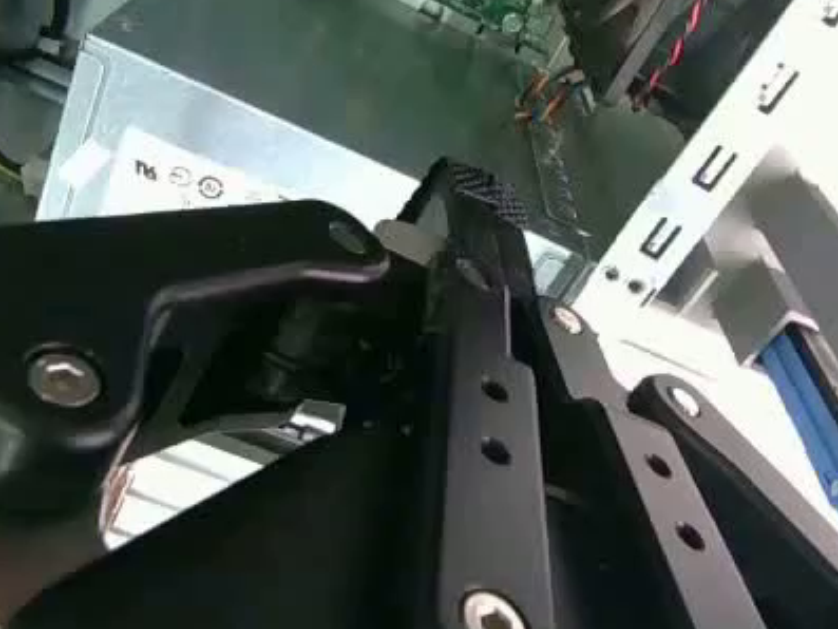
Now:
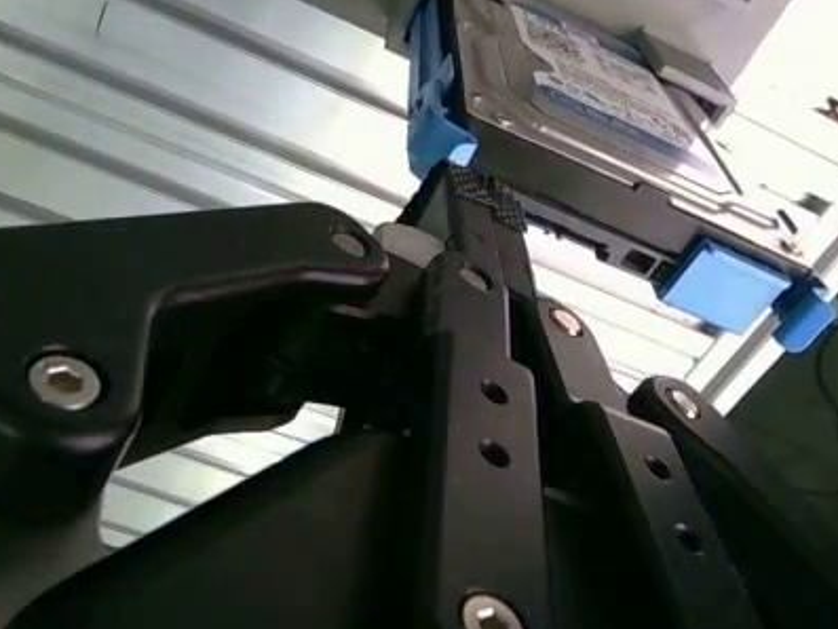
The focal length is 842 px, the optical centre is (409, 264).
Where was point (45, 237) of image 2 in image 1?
on the gripper
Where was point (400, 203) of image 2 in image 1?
hidden
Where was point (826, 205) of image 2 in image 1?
out of view
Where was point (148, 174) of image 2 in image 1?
hidden
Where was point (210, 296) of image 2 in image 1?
on the gripper
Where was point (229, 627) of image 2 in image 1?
on the gripper
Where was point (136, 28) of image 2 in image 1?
hidden
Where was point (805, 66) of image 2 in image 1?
out of view
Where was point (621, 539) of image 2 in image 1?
on the gripper
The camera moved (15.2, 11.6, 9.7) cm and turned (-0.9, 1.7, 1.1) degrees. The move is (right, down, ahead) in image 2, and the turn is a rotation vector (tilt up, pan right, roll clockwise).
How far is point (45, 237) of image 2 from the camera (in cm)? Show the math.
Match in image 1: it moves with the camera, so can't triangulate
Depth ≈ 8.5 cm
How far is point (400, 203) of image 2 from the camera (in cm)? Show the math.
Match in image 1: hidden, so can't triangulate
Depth ≈ 38.4 cm
